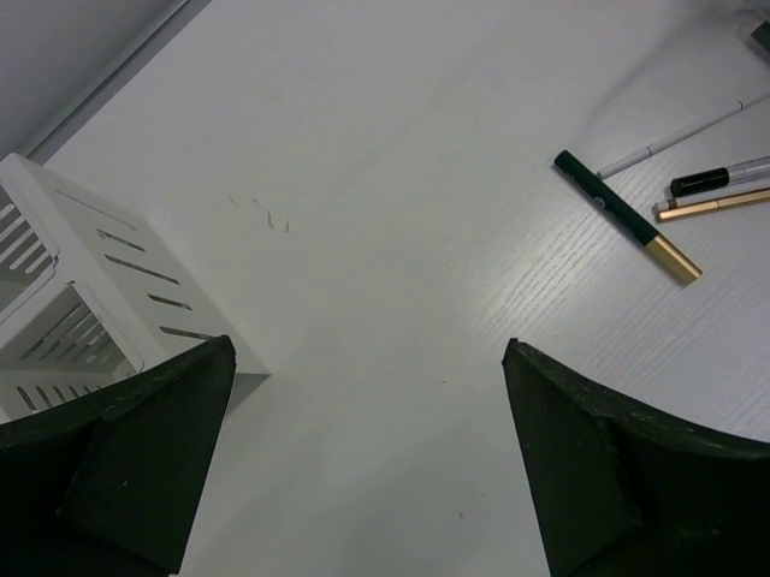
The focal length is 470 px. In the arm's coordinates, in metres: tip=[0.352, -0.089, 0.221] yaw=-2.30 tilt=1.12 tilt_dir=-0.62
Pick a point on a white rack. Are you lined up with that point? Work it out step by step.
White rack: pixel (100, 303)
Where the gripper would land if lowered straight down: (440, 379)
Error right in the picture ≈ -0.176 m
Error up in the picture ≈ 0.039 m
Picture right, in the arm's axes = (cos(yaw), sin(yaw)) = (cos(-2.30), sin(-2.30)) = (-0.666, -0.746)
Picture up, in the arm's axes = (-sin(yaw), cos(yaw)) = (0.746, -0.666)
Move = error right * picture right + error up * picture up = -0.176 * (-0.666, -0.746) + 0.039 * (0.746, -0.666) = (0.146, 0.105) m
Goal = tip + move = (0.352, -0.089) + (0.146, 0.105) = (0.498, 0.016) m
Distance to move = sqrt(0.146^2 + 0.105^2) = 0.180 m
Lined up (within 0.02 m)? 0.180 >= 0.02, so no
